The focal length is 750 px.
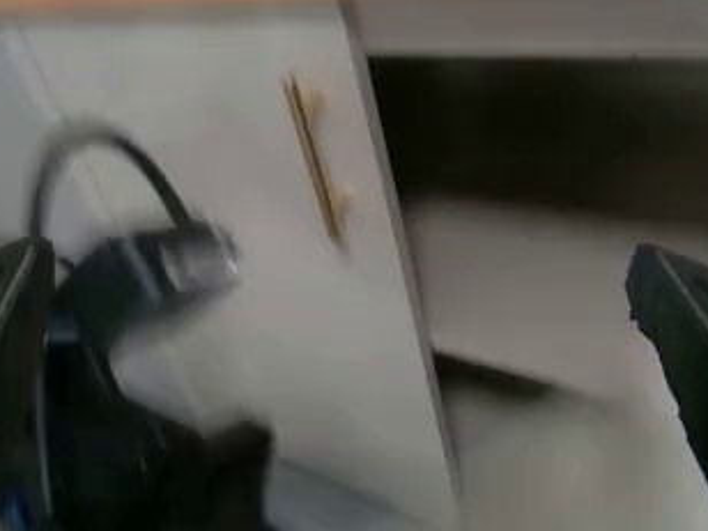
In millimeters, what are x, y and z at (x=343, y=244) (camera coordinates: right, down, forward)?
(-11, -18, 675)

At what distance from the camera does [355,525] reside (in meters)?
1.04

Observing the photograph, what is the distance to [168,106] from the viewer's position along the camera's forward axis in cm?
67.9

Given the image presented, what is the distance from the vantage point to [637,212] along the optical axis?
75.8 cm

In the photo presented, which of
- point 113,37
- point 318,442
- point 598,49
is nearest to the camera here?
point 598,49

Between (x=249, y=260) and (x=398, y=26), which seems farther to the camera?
(x=249, y=260)

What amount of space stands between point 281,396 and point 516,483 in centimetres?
29.6

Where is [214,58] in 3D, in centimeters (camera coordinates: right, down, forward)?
(-11.3, -16.6, 60.4)

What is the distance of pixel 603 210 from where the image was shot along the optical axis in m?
0.77

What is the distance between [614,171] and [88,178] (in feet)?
1.89

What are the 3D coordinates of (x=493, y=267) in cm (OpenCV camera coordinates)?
(13.2, 0.2, 74.8)

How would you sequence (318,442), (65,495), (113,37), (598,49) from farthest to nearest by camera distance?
(318,442) > (113,37) > (598,49) > (65,495)

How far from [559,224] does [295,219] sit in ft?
0.88

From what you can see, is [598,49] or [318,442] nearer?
[598,49]

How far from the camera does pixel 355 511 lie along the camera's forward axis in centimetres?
105.0

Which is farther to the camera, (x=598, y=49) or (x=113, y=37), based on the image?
(x=113, y=37)

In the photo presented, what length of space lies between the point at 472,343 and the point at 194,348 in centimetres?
44.4

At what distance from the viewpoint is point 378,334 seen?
0.73 m

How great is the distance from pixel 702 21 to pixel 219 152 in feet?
1.34

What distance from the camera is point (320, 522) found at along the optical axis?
1.05 m

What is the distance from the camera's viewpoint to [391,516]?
101.6 cm

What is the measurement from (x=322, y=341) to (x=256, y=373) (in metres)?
0.17

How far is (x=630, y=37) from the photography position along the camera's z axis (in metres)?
0.44
